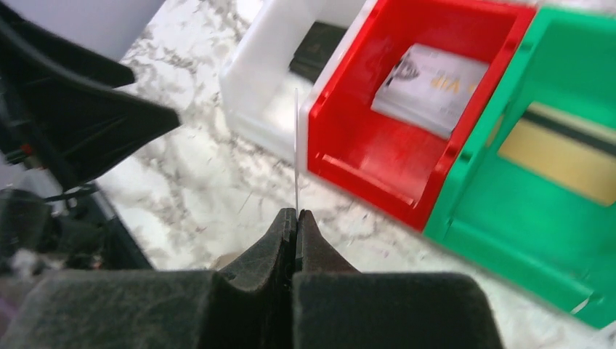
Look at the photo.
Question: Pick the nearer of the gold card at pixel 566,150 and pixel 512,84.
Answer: Pixel 512,84 is in front.

